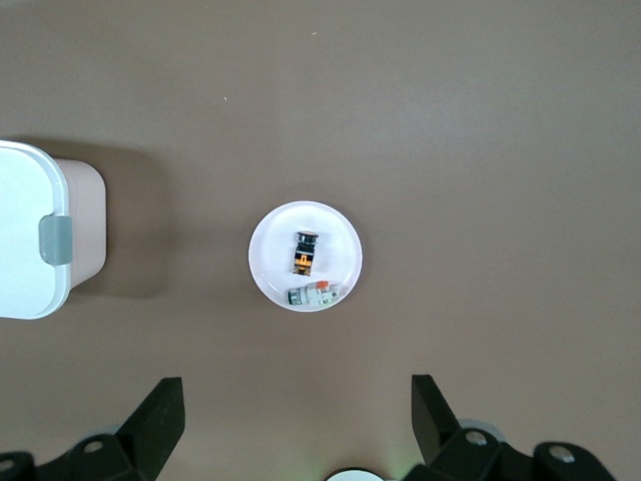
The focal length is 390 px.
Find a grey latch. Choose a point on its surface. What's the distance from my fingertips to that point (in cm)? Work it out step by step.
Where the fingertips would meet: at (297, 383), depth ≈ 16.4 cm
Grey latch: at (56, 251), depth ≈ 49.9 cm
Forward = object depth - fingertip depth = 49.9 - 16.4 = 33.5 cm
Right of the fingertips ≈ -33.5 cm
Down from the fingertips ≈ -4.8 cm
Distance = sqrt(forward^2 + right^2 + down^2) = sqrt(33.5^2 + (-33.5)^2 + (-4.8)^2) = 47.6 cm
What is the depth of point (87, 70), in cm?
60.7
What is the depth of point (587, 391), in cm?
66.5
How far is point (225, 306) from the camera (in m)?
0.67
